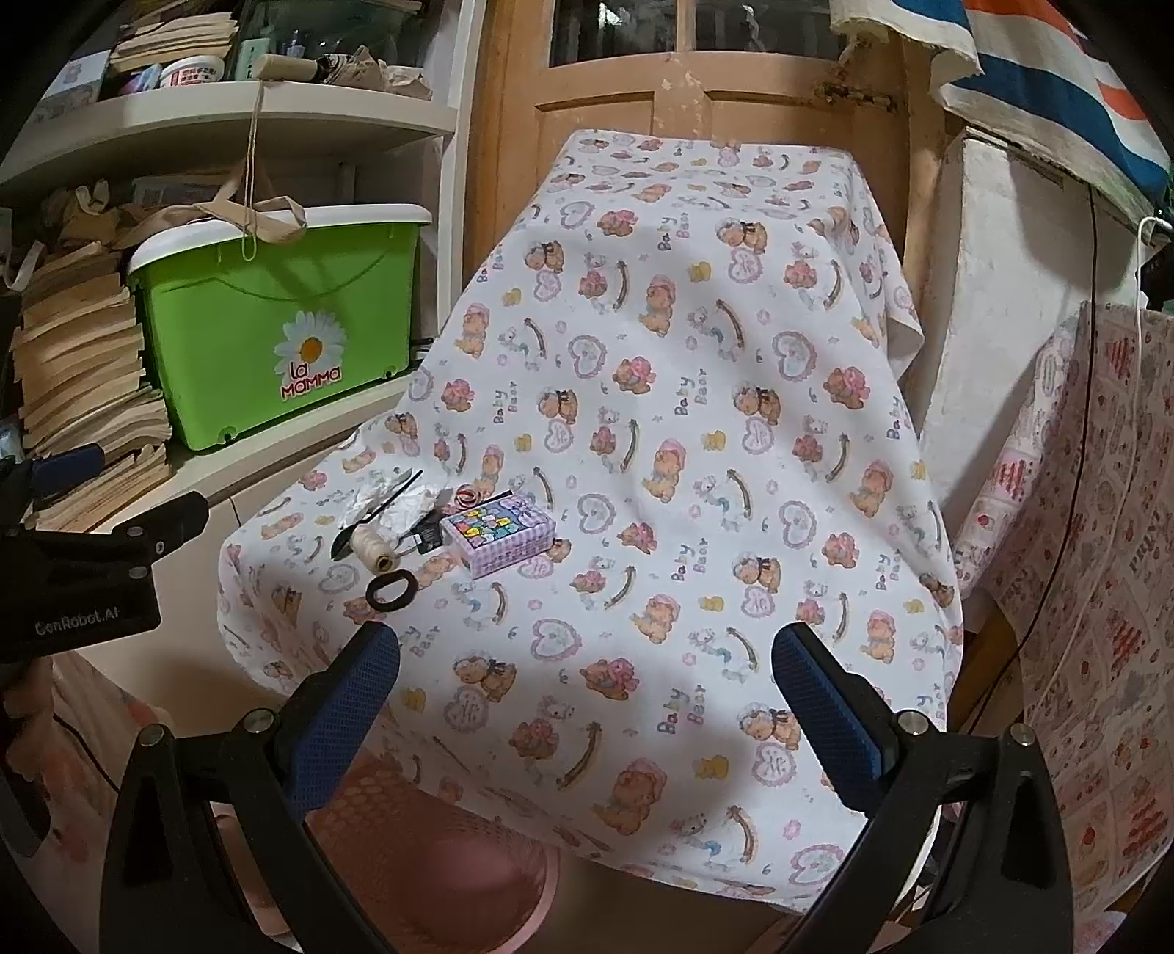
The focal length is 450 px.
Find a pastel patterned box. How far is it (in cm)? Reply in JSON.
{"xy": [497, 533], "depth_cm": 31.7}
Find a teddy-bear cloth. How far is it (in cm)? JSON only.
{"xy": [697, 456], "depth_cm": 34.4}
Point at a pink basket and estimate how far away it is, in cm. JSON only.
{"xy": [434, 864], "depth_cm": 40.4}
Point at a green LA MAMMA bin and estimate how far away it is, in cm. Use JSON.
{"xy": [277, 323], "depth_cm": 42.9}
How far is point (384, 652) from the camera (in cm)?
9.4
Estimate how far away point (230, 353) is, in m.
0.39
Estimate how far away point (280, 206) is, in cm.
35.0
